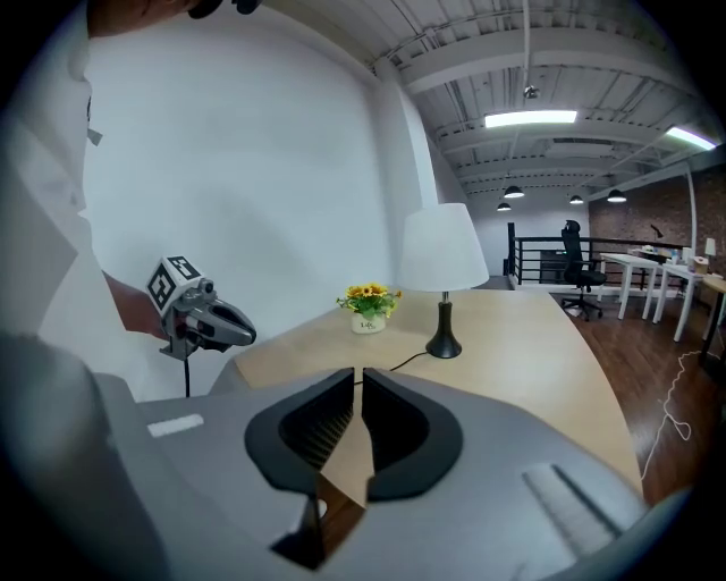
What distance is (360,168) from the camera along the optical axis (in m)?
1.009

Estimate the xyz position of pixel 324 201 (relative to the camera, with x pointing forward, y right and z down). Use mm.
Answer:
(812, -198, -435)

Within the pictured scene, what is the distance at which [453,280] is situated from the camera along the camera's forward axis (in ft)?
1.004

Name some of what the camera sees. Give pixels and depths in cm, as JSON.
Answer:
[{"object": "lamp", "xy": [441, 250], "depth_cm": 31.3}]

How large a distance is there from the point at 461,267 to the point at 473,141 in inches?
149.39

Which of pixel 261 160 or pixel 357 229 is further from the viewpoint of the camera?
pixel 357 229

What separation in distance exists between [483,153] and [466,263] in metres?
4.732

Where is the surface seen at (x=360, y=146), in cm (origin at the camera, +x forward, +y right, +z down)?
(99.9, -2.5, -97.2)

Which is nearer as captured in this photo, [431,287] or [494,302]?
[431,287]

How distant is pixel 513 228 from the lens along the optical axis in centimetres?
303.3

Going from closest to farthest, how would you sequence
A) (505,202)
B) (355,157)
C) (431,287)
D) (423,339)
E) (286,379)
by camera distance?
(431,287), (286,379), (423,339), (355,157), (505,202)

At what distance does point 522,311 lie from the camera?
51.4cm

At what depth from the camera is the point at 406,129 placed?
1.063 meters

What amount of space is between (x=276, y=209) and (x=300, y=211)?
11.4cm

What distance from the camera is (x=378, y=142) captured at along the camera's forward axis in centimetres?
116.6

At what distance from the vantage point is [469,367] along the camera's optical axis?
1.122 feet

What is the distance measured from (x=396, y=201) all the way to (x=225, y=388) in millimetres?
1525

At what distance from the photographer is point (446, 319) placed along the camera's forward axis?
0.405m
